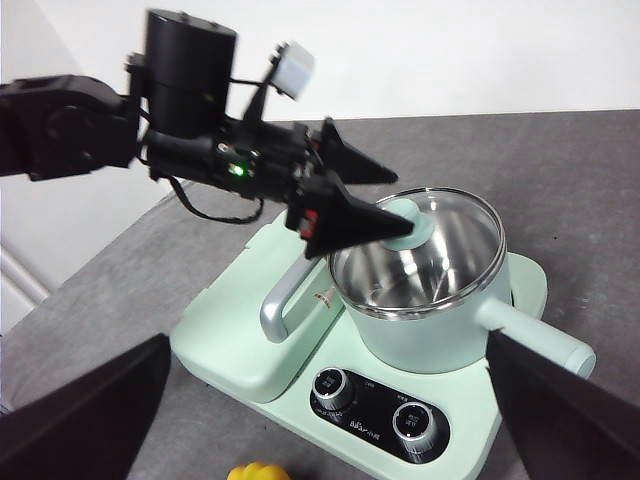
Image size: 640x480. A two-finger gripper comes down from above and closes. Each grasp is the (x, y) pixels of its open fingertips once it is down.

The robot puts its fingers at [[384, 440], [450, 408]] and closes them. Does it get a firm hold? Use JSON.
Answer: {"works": true}

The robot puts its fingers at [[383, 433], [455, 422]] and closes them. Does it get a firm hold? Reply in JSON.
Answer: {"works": true}

